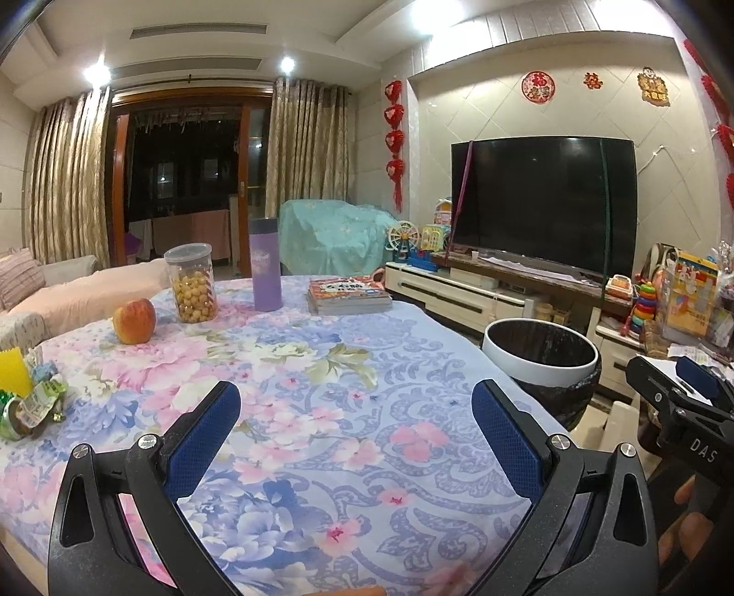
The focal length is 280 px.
[INFO] the counter near (349, 367) distance from viewpoint: 14.5 inches
[INFO] measured depth of the point at (502, 343): 18.0 inches
[INFO] farther from camera (the point at (504, 446) vs the point at (308, 166)): The point at (308, 166)
[INFO] nearer of the point at (553, 241) and the point at (441, 522): The point at (441, 522)
[INFO] viewer distance to the point at (439, 471): 7.9 inches
[INFO] the point at (502, 343) to the counter near (349, 367) straight line: 11.3 inches
[INFO] the point at (405, 372) depth estimate: 14.0 inches
